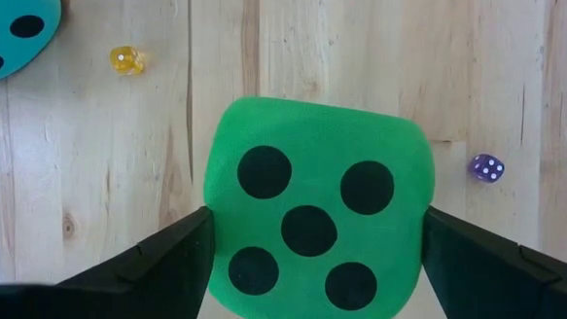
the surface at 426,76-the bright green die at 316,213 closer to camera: bright green die at 316,213
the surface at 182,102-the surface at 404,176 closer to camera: surface at 404,176
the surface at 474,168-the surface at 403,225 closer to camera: surface at 403,225
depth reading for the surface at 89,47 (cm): 20.5
